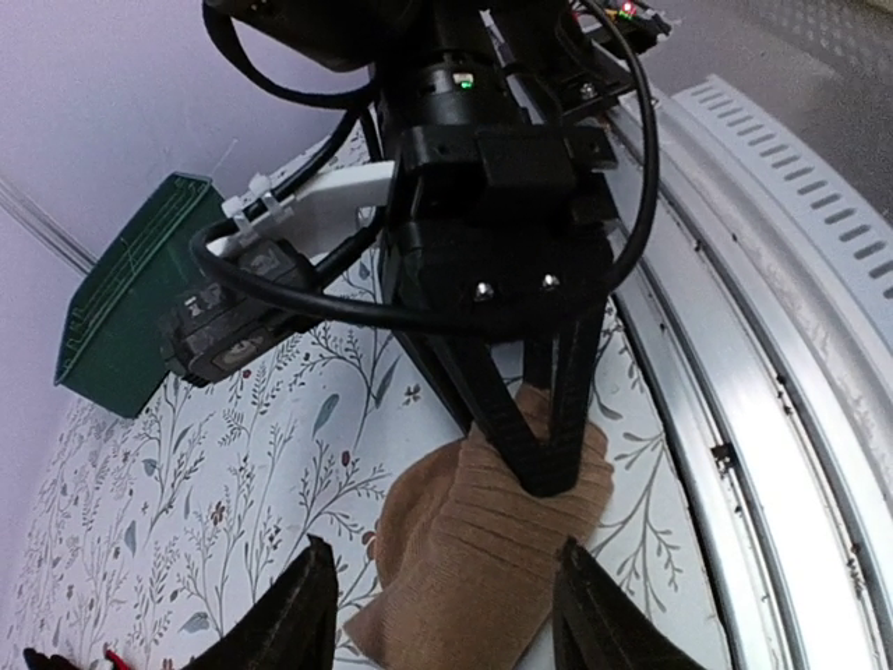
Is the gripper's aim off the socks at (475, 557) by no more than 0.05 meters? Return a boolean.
True

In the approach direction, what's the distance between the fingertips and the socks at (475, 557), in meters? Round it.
0.02 meters

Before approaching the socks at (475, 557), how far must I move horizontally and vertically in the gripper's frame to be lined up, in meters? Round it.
0.01 meters to the right, 0.02 meters down

